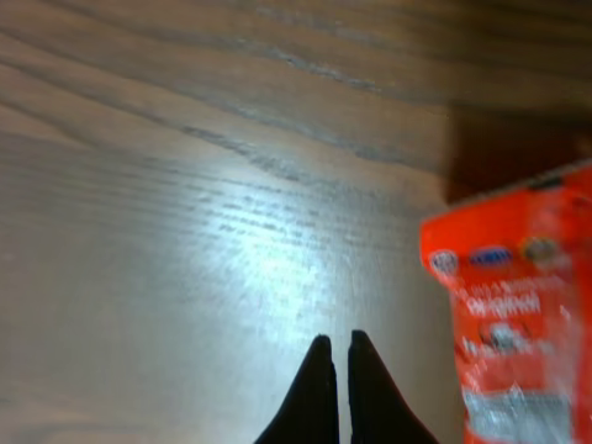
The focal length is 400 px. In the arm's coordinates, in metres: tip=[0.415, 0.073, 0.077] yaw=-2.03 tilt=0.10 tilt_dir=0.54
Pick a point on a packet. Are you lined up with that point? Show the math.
Packet: pixel (577, 263)
Going straight down, the gripper lands at: (350, 225)
Error right in the image: about 0.081 m
Error up in the image: about 0.002 m
Image right, in the arm's axes = (cos(yaw), sin(yaw)) = (cos(-2.03), sin(-2.03)) = (-0.443, -0.896)
Image up, in the arm's axes = (-sin(yaw), cos(yaw)) = (0.896, -0.443)
Move = error right * image right + error up * image up = 0.081 * (-0.443, -0.896) + 0.002 * (0.896, -0.443) = (-0.034, -0.073) m
Goal = tip + move = (0.415, 0.073) + (-0.034, -0.073) = (0.381, 0.000) m
Distance to move = sqrt((-0.034)^2 + (-0.073)^2) = 0.081 m
Lined up (within 0.02 m)? 0.081 >= 0.02, so no
